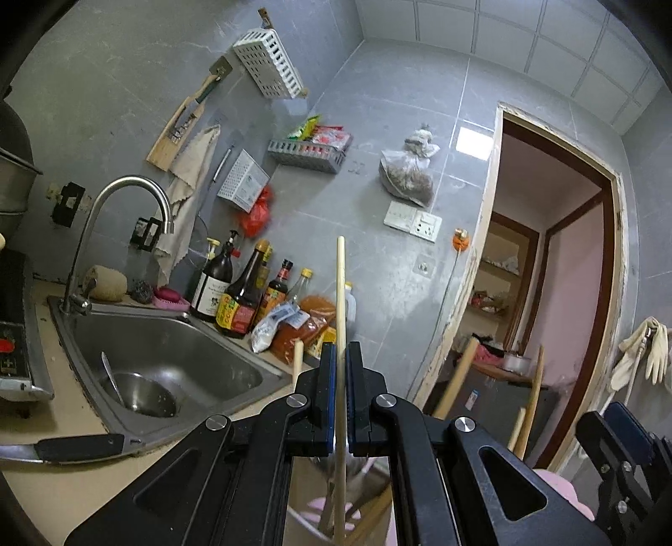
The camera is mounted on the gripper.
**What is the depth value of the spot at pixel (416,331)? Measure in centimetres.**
approx. 72 centimetres

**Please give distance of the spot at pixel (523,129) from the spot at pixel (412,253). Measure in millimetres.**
approx. 856 millimetres

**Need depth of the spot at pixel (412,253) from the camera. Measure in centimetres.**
approx. 75 centimetres

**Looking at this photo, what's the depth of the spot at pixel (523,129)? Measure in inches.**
approx. 30 inches

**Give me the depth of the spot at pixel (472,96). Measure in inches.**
approx. 31 inches

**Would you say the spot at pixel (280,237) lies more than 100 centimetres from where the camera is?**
no

